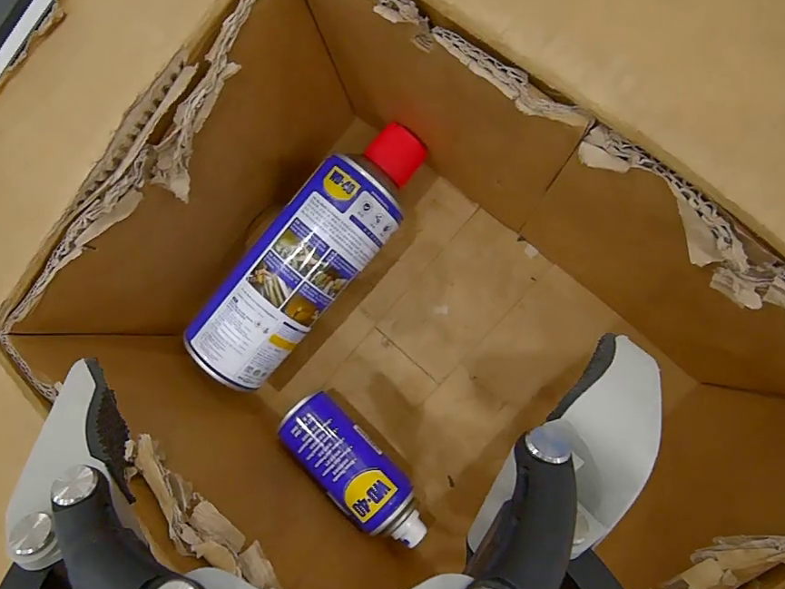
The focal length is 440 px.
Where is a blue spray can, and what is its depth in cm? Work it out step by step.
Position in the image: (346, 211)
Edge pixels: (273, 222), (346, 284)
Size in pixels = √((346 - 273)² + (284 - 222)²) = 96 px
Real size ≈ 6.0 cm
Depth = focal length · real size / size in pixels = 440 · 6.0 / 96 = 27.5 cm
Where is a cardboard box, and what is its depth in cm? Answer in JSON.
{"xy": [676, 91], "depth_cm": 12.2}
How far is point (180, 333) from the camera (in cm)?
34.5
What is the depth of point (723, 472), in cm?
19.0
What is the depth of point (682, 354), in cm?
24.3
